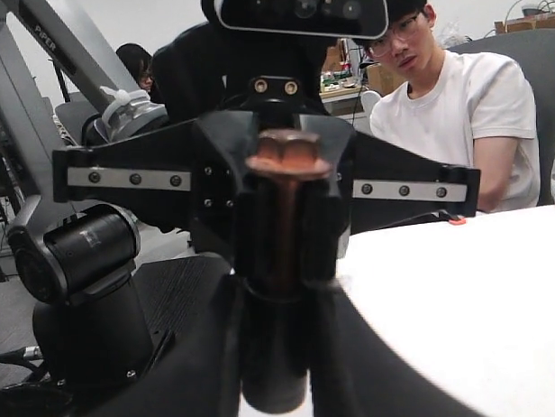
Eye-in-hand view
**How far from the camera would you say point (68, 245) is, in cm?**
37 cm.

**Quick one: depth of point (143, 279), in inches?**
26 in.

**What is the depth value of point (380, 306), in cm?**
49 cm.

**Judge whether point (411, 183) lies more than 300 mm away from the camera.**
No.

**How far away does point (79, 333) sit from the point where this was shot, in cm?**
40 cm.

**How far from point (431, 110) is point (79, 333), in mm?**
813 mm.

